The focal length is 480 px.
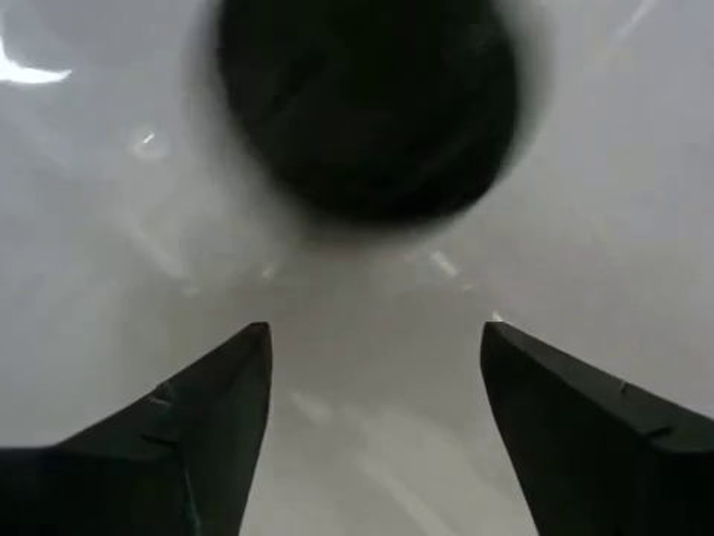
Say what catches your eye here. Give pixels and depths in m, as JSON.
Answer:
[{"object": "black-lidded jar", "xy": [374, 107], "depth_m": 0.163}]

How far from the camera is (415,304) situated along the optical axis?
171 millimetres

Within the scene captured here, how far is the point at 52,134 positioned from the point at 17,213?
0.030m

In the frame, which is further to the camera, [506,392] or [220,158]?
[220,158]

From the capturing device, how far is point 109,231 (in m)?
0.164

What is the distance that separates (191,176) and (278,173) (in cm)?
3.0

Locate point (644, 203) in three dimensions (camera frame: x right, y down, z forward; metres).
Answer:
(0.103, -0.023, 0.175)

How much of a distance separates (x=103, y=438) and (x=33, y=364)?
13.2 centimetres

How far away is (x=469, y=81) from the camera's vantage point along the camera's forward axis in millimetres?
167

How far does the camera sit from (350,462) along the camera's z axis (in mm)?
170

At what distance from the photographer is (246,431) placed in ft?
0.273

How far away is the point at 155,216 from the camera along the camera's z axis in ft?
0.540

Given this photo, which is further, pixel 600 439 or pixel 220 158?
pixel 220 158

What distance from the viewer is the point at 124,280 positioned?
164mm

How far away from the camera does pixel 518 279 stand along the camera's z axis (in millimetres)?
173

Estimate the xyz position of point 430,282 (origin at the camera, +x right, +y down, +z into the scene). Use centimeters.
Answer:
(2.6, 0.5, 17.1)
